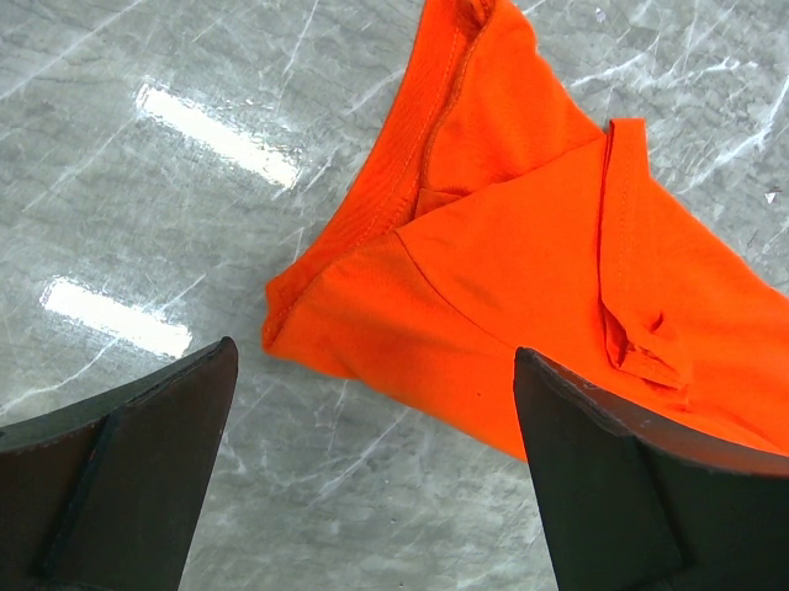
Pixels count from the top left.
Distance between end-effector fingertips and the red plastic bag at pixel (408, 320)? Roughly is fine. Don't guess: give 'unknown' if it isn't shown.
unknown
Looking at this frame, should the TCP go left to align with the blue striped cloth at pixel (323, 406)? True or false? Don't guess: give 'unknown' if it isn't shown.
unknown
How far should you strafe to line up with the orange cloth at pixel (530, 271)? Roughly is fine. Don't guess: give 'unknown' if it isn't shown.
Right 3 inches
